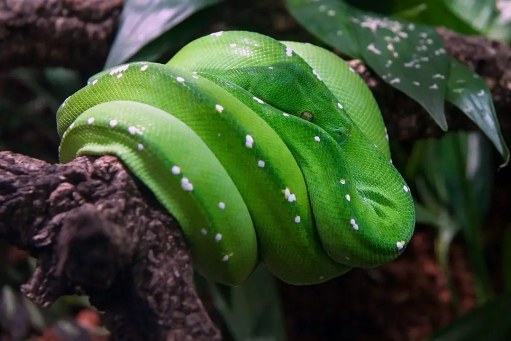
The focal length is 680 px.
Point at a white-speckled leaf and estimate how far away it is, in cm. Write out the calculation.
Pixel: (406, 59)
Opposite edges: (356, 11), (446, 129)
Apparent span = sqrt((446 - 356)^2 + (129 - 11)^2) = 148 px
Real span: about 10.0 cm
Depth = focal length * real span / apparent span = 680 * 10.0 / 148 = 45.9 cm
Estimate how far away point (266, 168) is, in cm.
31.7
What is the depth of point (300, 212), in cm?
32.6
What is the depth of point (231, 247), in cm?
31.4
